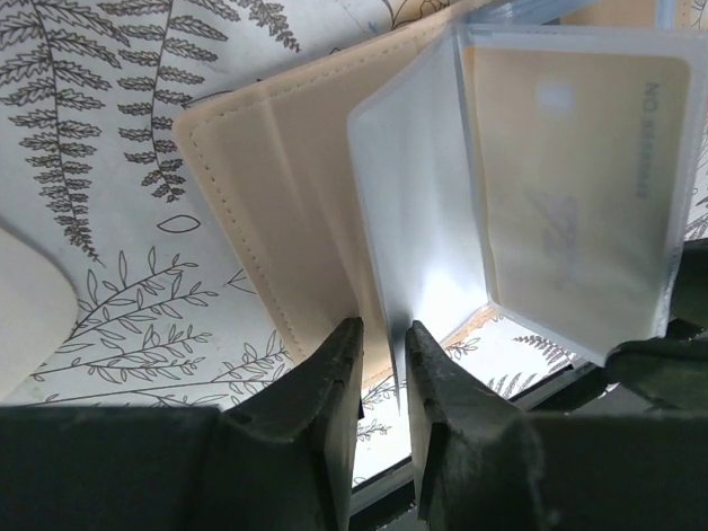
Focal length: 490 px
foreground pick, point (133, 141) vs point (266, 288) = point (133, 141)
foreground pick, the gold card at (574, 184) vs point (415, 241) = gold card at (574, 184)
foreground pick, point (707, 452) vs the card holder at (270, 196) = point (707, 452)
foreground pick, point (434, 187) vs point (58, 107) = point (58, 107)
